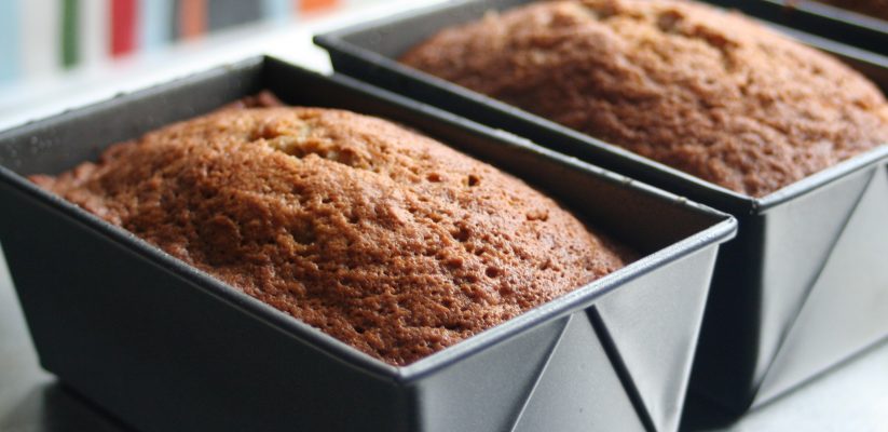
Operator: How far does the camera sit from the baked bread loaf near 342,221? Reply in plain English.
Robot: The z-distance from the camera to the baked bread loaf near 342,221 is 20.0 in.
